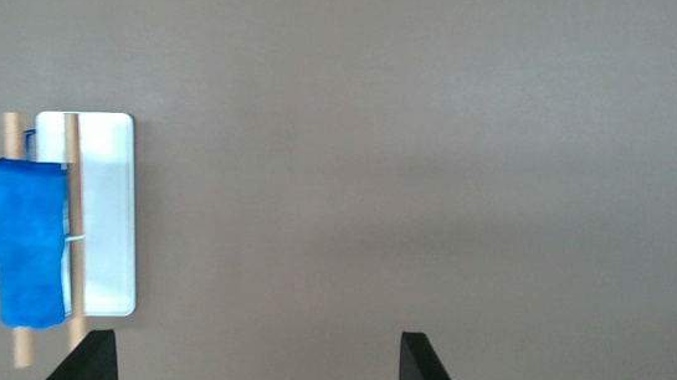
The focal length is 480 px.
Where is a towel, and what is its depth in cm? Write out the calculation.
Pixel: (29, 189)
Edges: (29, 162), (29, 327)
Size in pixels = 327 - 162 = 165 px
True size ≈ 15.3 cm
Distance = focal length * true size / size in pixels = 480 * 15.3 / 165 = 44.5 cm
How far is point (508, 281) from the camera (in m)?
0.604
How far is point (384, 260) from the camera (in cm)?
59.4
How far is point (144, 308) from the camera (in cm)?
58.5
